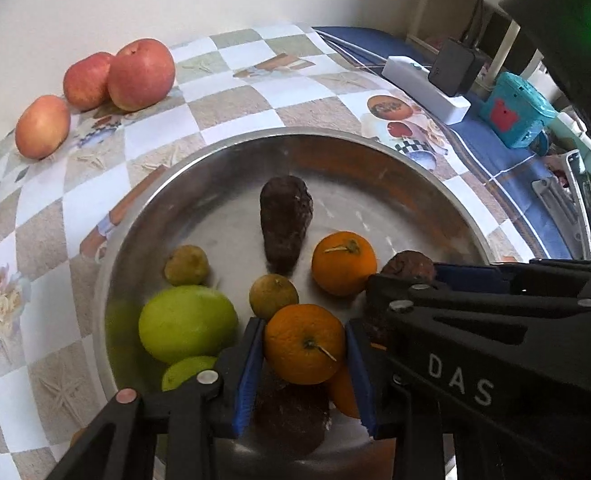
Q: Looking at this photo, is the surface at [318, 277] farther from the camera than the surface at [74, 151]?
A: no
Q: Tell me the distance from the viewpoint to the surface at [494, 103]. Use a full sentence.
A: The surface at [494, 103] has a depth from the camera of 268 millimetres.
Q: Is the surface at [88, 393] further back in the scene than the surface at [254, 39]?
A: no
